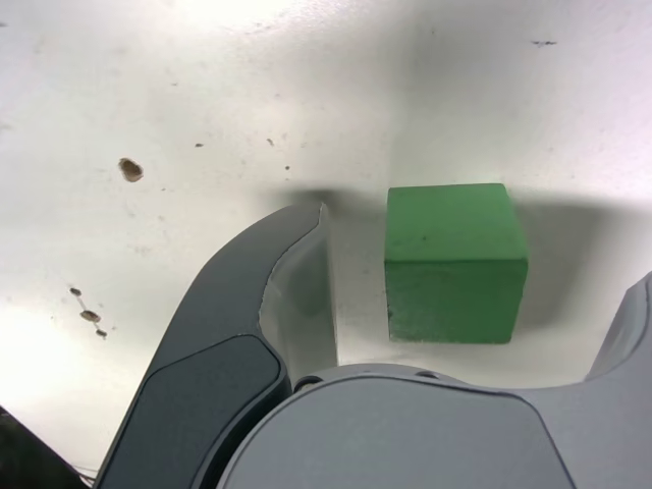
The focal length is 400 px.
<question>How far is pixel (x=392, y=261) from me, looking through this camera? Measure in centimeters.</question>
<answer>11.6 cm.</answer>
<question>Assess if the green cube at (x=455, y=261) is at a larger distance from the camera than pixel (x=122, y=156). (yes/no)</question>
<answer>no</answer>
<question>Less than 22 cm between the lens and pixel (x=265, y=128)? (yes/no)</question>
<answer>yes</answer>
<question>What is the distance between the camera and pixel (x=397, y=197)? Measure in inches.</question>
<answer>It's about 5.5 in away.</answer>
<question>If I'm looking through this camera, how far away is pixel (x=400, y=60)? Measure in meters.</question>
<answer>It's 0.117 m away.</answer>
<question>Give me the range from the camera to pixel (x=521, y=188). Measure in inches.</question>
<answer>Looks like 5.4 in.</answer>
